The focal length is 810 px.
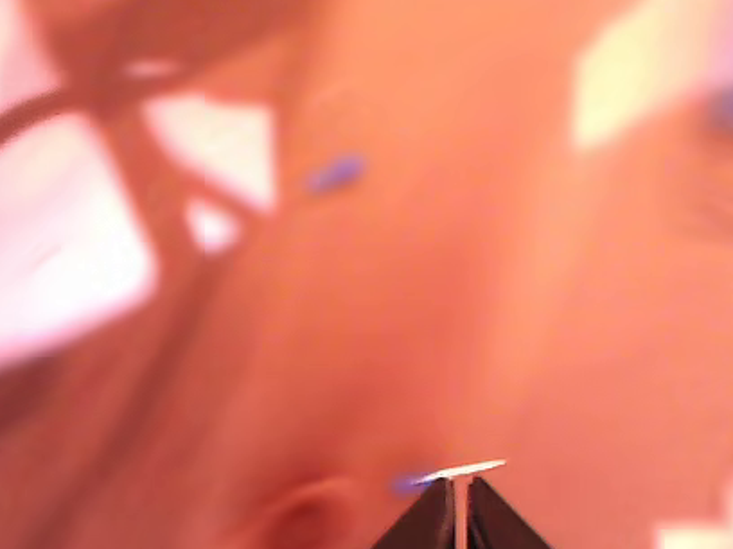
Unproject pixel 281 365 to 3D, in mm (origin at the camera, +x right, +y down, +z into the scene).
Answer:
(-14, 15, 139)

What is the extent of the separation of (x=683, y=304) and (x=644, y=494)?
0.036 meters

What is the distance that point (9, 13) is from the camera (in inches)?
5.15

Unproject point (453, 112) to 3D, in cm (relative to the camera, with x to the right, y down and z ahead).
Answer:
(1.4, -2.7, 13.6)

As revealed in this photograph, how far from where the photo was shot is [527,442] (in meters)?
0.143

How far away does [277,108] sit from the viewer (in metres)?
0.134

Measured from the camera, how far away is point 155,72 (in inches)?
5.22

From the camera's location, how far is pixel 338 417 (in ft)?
0.462

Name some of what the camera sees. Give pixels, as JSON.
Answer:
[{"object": "blue pin", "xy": [446, 476]}]

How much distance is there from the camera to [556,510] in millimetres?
145

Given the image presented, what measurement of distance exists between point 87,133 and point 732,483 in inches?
5.04

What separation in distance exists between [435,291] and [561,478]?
0.042m

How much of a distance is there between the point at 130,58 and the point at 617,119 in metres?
0.079

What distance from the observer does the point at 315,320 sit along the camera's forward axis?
139 mm

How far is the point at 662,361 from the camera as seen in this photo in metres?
0.143
